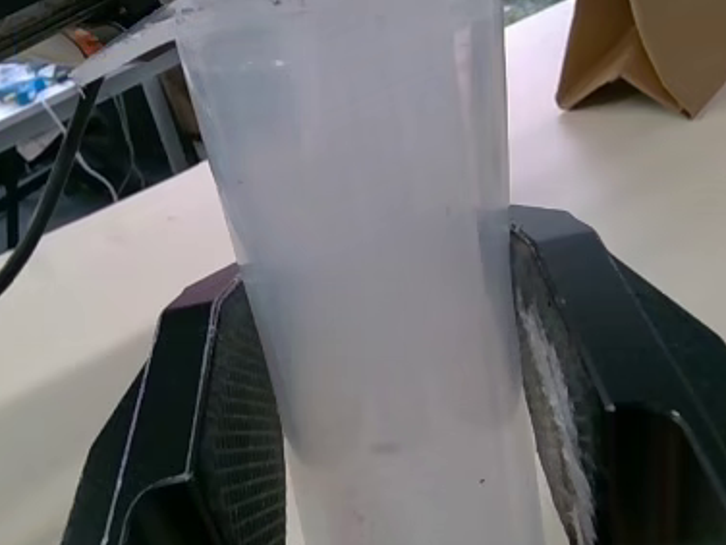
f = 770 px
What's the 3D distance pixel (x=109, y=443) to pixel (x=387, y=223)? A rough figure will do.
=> 35 millimeters
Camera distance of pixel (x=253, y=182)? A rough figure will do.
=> 82 millimeters
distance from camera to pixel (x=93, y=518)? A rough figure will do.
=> 62 millimeters
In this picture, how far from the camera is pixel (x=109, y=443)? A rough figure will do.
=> 67 millimeters
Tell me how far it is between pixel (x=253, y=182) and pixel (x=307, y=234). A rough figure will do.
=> 8 millimeters
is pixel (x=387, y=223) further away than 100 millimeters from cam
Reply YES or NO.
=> NO
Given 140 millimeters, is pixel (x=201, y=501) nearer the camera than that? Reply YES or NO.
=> YES
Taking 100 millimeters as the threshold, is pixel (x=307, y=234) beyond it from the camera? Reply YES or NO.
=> NO
